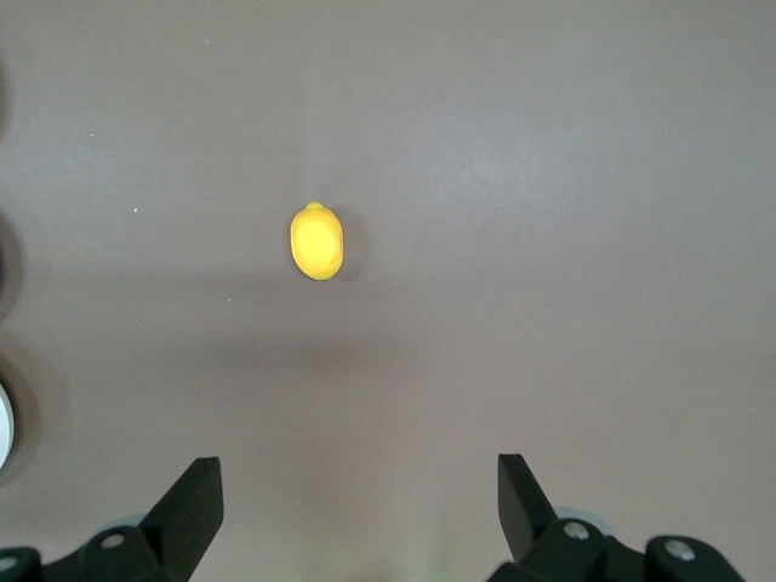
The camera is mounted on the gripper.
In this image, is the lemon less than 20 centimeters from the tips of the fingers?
No.

